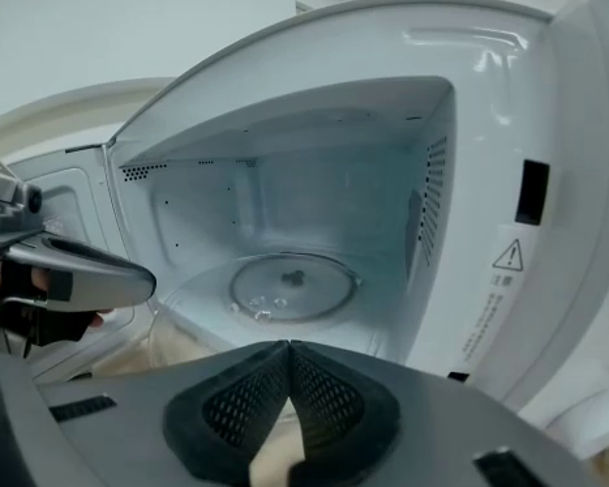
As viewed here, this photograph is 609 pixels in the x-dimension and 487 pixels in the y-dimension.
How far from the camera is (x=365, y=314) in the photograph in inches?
7.98

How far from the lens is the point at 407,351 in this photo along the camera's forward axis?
0.10 metres

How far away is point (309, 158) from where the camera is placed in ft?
1.08

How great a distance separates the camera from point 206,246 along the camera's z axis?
30.3 centimetres

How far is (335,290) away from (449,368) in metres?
0.17

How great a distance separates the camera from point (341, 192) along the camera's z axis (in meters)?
0.34

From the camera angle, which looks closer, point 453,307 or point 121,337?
point 453,307

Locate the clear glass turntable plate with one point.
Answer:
[292,286]

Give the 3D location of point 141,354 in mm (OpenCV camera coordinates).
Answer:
(-210, 146, 189)

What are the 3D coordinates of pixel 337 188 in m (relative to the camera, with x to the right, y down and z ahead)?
(0.057, -0.096, 0.336)

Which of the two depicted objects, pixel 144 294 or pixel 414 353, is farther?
pixel 144 294

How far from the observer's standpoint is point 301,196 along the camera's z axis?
0.37 meters

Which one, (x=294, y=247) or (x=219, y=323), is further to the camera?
(x=294, y=247)

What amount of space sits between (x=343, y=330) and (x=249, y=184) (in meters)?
0.32

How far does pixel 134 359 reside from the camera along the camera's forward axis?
0.588 feet

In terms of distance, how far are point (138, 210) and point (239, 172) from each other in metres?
0.20

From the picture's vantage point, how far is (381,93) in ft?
0.22

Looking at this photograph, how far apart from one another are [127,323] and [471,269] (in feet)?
1.08
